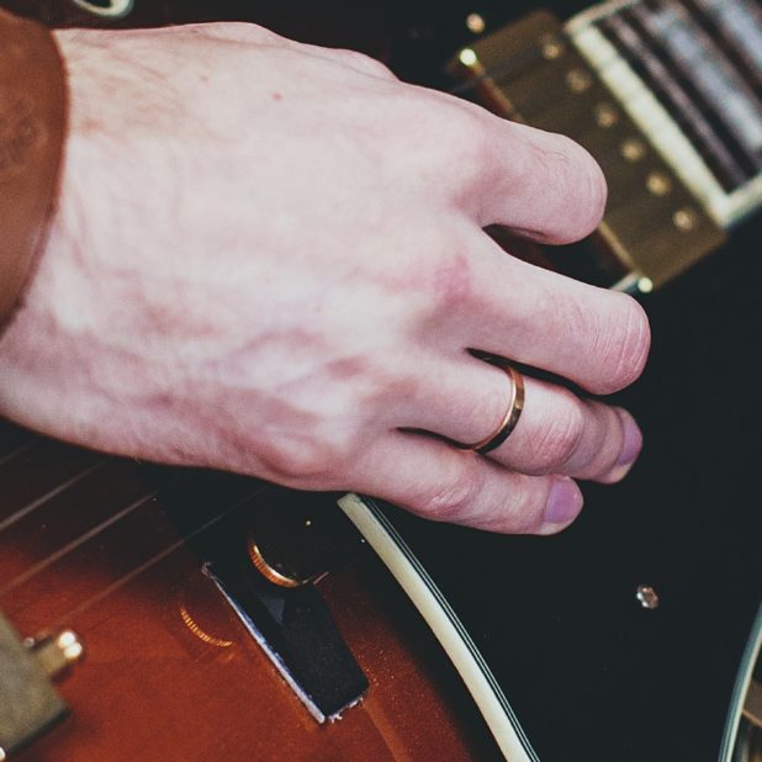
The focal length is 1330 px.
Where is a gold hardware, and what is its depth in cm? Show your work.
Position in the image: (276, 572)
Edges: (247, 549), (316, 581)
Size in the image = sqrt((316 - 247)^2 + (581 - 549)^2) = 76 px
Physical size ≈ 1.6 cm
Depth = focal length * physical size / size in the image = 1330 * 1.6 / 76 = 28.0 cm
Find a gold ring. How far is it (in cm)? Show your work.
Position in the image: (507, 417)
Edges: (485, 454), (520, 374)
Size in the image = sqrt((520 - 485)^2 + (454 - 374)^2) = 87 px
Physical size ≈ 1.7 cm
Depth = focal length * physical size / size in the image = 1330 * 1.7 / 87 = 26.0 cm
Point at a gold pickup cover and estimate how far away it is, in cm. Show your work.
Position in the image: (602, 127)
Edges: (498, 31), (693, 263)
Size in the image = sqrt((693 - 498)^2 + (263 - 31)^2) = 303 px
Physical size ≈ 7.4 cm
Depth = focal length * physical size / size in the image = 1330 * 7.4 / 303 = 32.5 cm
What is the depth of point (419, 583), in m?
0.291
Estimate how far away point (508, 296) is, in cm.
24.9
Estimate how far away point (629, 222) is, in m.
0.320
